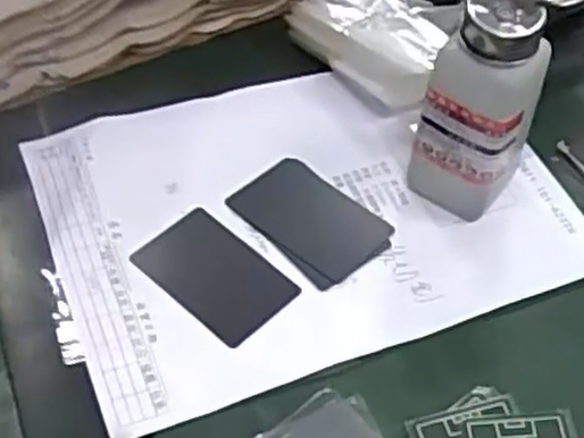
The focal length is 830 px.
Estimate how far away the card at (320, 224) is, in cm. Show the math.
Edge pixels: (260, 174), (363, 266)
Real span ≈ 8.1 cm
Span in the image = √((363 - 260)² + (266 - 174)²) = 138 px
Depth = focal length × real span / span in the image = 830 × 8.1 / 138 = 48.7 cm
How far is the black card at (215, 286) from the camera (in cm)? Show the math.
Edge pixels: (164, 230), (268, 321)
Real span ≈ 7.8 cm
Span in the image = √((268 - 164)² + (321 - 230)²) = 138 px
Depth = focal length × real span / span in the image = 830 × 7.8 / 138 = 46.9 cm
